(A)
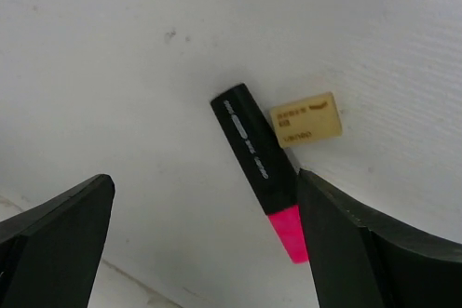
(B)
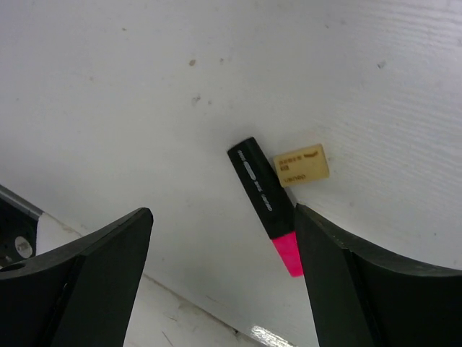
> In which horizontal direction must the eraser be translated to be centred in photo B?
left
